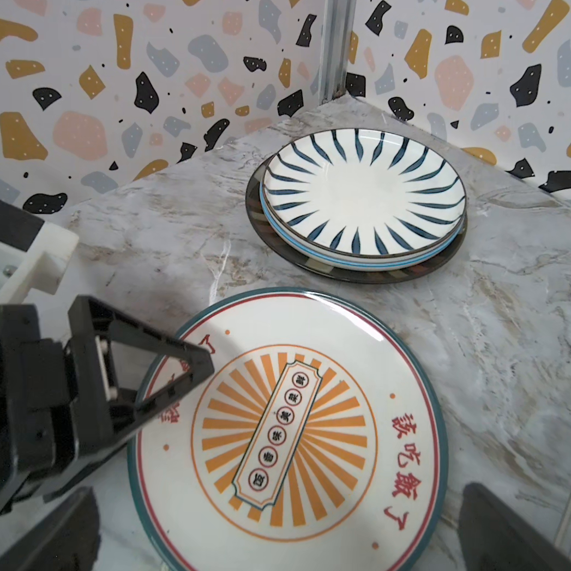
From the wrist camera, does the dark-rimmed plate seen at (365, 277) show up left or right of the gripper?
Hmm, right.
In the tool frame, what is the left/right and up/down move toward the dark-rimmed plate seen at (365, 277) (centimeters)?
It's 7.5 cm right and 4.0 cm down.
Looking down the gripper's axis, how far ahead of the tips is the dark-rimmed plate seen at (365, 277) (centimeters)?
22.1 cm along the approach axis.
